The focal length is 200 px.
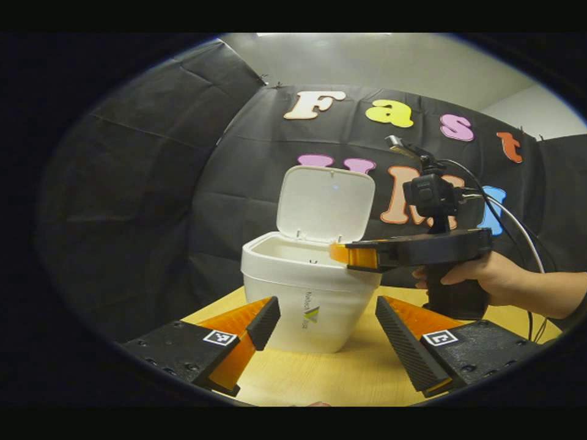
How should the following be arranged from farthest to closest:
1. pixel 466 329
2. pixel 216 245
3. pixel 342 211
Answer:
1. pixel 216 245
2. pixel 342 211
3. pixel 466 329

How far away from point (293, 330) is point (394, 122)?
937 mm

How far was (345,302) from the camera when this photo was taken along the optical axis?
0.25m

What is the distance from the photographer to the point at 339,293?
0.812ft

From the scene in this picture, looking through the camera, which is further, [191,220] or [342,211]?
[191,220]

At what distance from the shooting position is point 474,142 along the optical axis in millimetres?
516

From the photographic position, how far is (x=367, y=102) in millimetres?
713

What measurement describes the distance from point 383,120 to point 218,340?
3.129ft

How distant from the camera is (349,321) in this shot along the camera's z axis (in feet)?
0.89

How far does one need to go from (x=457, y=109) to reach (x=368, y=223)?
2.804 ft

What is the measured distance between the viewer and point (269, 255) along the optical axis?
0.40 m

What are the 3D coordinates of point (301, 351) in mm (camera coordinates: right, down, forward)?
(-1, 309, 314)

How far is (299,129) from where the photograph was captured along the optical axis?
0.82 metres

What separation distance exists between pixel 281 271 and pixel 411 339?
7.92 inches

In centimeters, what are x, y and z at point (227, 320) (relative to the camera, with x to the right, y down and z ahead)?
(-4.4, 6.8, 9.9)

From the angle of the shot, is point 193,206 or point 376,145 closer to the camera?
point 376,145

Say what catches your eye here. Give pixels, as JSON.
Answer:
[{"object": "wooden table", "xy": [342, 379]}]

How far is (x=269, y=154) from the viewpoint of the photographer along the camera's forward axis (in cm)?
87.0
